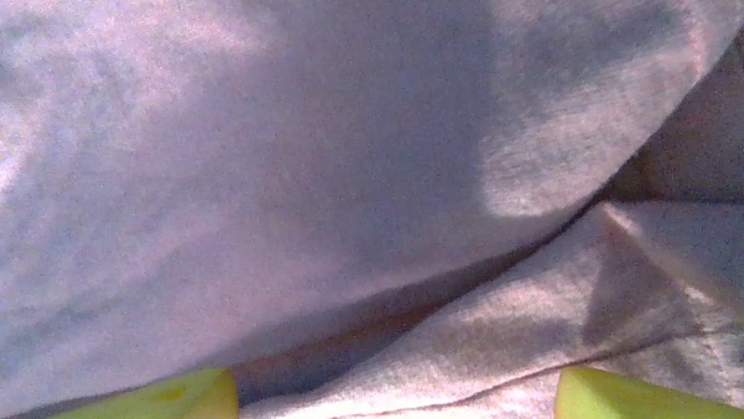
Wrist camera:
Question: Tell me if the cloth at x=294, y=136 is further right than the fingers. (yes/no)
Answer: No

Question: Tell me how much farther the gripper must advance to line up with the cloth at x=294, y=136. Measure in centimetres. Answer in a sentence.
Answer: The approach depth from the fingertips to the cloth at x=294, y=136 is about 4 centimetres.

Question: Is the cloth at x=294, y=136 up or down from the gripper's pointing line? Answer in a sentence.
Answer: To aim directly at the cloth at x=294, y=136, the end effector must shift, in its own frame, up.

